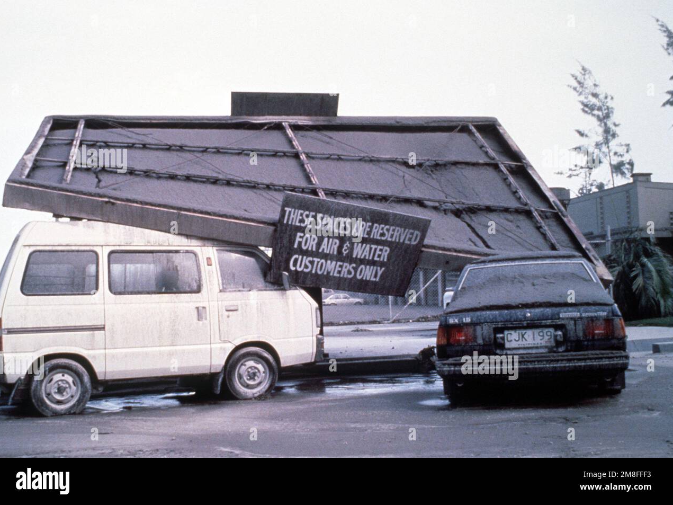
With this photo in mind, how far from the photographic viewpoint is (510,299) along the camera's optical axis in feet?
23.8

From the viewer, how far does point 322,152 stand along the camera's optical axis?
12.2 meters

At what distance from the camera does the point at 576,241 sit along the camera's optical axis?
11.7 m

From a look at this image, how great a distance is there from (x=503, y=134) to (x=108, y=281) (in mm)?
8257

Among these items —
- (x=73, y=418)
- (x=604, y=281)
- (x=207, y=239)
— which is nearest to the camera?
(x=73, y=418)

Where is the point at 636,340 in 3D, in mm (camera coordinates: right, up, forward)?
(5414, -1588, 13420)

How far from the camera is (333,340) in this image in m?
17.9

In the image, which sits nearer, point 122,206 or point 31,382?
point 31,382

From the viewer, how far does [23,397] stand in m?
7.68

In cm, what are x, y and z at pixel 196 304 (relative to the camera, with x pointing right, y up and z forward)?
(-161, -59, 849)

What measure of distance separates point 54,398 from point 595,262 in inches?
309

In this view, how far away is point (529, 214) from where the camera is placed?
479 inches

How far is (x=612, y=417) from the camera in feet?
21.1

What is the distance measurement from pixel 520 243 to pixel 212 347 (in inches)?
209

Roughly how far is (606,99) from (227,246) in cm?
5100

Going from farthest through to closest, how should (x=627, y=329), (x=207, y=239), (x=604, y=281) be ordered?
1. (x=627, y=329)
2. (x=604, y=281)
3. (x=207, y=239)

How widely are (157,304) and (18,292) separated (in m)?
1.45

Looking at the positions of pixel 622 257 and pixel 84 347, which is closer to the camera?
pixel 84 347

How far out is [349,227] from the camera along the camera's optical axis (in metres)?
10.2

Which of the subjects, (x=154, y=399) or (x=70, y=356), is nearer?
(x=70, y=356)

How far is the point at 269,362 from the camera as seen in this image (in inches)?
349

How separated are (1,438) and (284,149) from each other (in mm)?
6840
